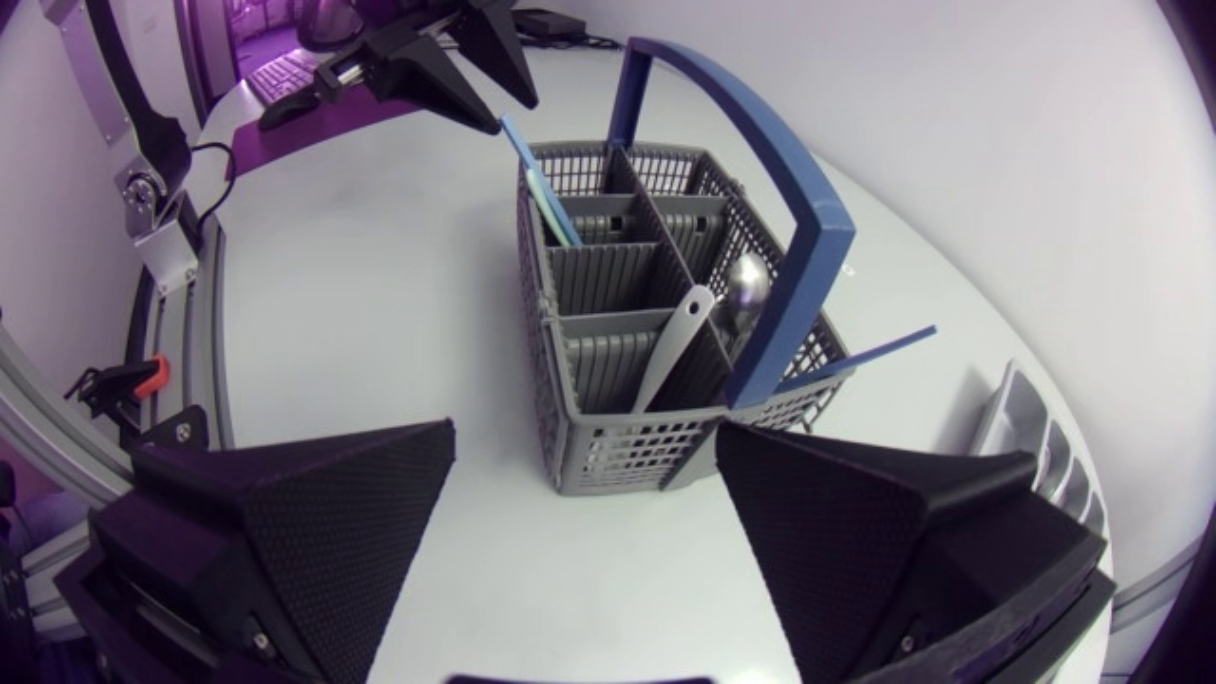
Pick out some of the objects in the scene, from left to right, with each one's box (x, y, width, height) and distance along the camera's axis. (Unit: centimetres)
keyboard: [247, 48, 72, 58]; 71.1 cm
gray cutlery basket: [517, 141, 332, 355]; 25.4 cm
white plastic utensil: [631, 285, 83, 129]; 20.3 cm
metal spoon: [726, 253, 45, 108]; 20.5 cm

